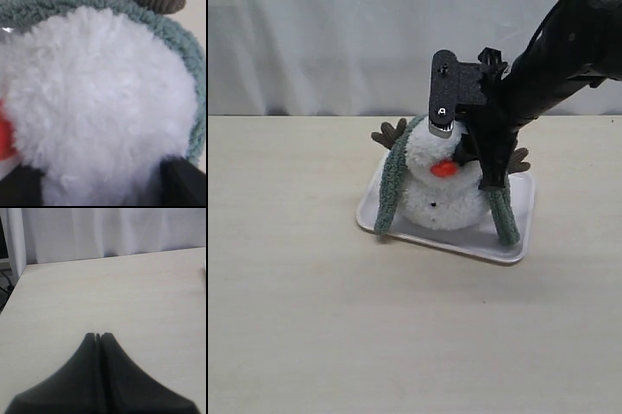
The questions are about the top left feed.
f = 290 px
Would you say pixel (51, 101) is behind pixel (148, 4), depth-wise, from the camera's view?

no

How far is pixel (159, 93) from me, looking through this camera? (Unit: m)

0.111

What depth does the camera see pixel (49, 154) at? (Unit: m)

0.095

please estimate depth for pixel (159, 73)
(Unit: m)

0.114

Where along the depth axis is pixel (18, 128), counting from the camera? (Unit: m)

0.100

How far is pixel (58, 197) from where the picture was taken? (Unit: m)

0.096

